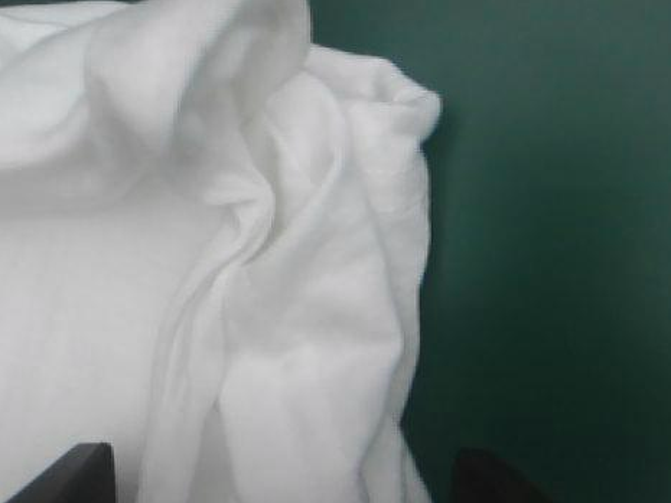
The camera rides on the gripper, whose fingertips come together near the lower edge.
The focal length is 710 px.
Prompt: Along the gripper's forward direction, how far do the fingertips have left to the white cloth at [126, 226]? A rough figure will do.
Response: The white cloth at [126, 226]: 3 centimeters.

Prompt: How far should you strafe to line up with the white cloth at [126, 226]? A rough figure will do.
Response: Looks like 3 centimeters to the left.

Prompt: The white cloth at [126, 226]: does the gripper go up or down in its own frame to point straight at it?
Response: Shift up.

